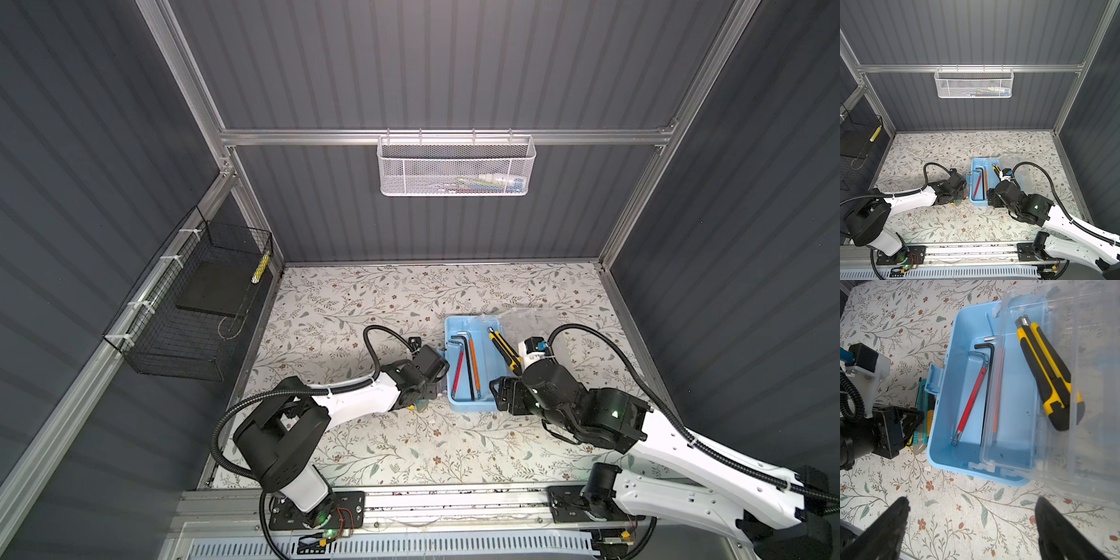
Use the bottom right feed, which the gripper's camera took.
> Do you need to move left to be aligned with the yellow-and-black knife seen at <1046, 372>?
No
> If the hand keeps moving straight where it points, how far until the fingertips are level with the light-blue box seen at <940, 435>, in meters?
0.164 meters
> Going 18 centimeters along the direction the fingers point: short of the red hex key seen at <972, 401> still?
Yes
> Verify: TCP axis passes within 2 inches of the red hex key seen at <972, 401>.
Yes
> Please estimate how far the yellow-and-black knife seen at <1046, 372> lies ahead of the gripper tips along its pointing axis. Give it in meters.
0.129 meters
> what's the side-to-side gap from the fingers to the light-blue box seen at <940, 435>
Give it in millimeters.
51 millimeters to the left
